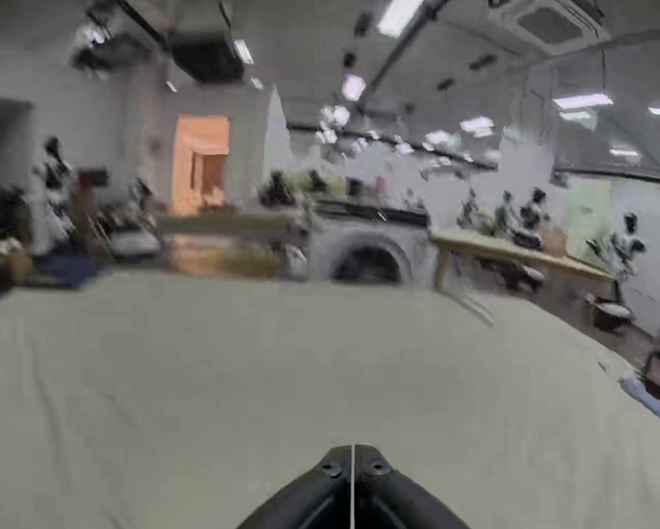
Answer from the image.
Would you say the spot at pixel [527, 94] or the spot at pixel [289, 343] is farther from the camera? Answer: The spot at pixel [527, 94] lies farther out.
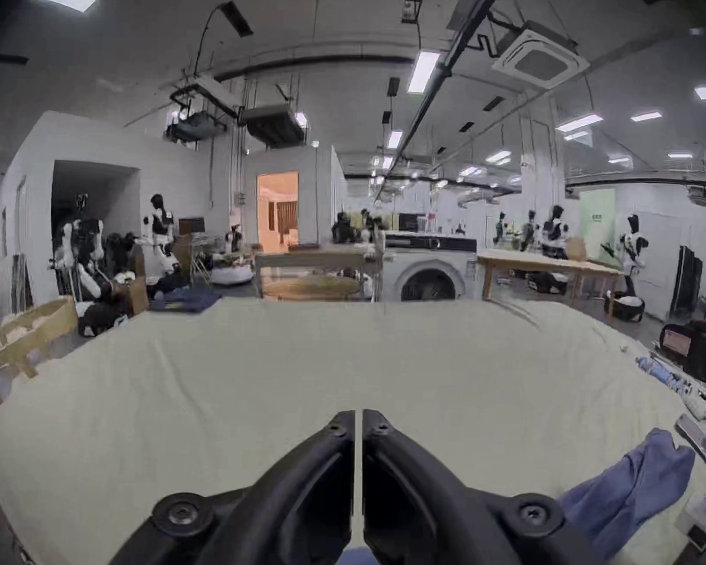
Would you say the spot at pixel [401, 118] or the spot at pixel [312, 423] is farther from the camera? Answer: The spot at pixel [401, 118] lies farther out.
